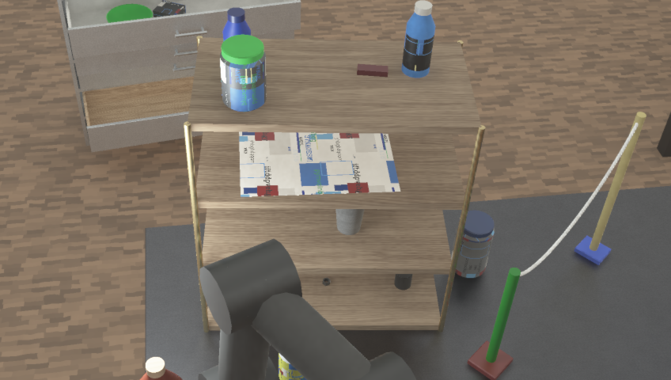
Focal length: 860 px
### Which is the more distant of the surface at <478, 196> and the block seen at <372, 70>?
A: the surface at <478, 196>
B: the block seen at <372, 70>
A: the surface at <478, 196>

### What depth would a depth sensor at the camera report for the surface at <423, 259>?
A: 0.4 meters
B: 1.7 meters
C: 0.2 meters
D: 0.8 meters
B: 1.7 meters

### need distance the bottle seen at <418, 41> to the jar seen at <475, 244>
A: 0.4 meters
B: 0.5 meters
B: 0.5 meters

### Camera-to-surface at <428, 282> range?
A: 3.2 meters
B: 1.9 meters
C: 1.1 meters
B: 1.9 meters

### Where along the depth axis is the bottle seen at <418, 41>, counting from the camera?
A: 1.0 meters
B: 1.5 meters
B: 1.5 meters

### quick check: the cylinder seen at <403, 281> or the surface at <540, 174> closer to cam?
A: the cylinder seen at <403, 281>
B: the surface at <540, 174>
A: the cylinder seen at <403, 281>

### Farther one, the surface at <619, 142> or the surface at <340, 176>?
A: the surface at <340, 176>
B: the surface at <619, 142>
B: the surface at <619, 142>

